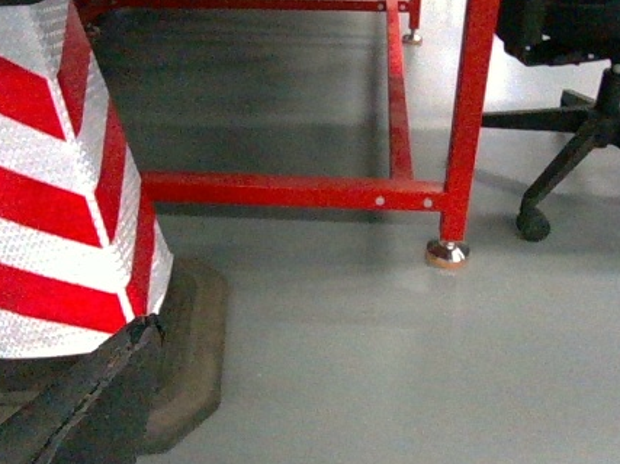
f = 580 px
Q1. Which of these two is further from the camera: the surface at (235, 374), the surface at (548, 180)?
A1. the surface at (548, 180)

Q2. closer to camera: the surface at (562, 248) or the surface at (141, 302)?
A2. the surface at (141, 302)

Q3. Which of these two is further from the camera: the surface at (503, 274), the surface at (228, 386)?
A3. the surface at (503, 274)

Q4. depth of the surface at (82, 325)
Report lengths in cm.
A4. 73.2 cm

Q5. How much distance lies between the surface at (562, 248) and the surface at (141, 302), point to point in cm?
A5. 75.5 cm

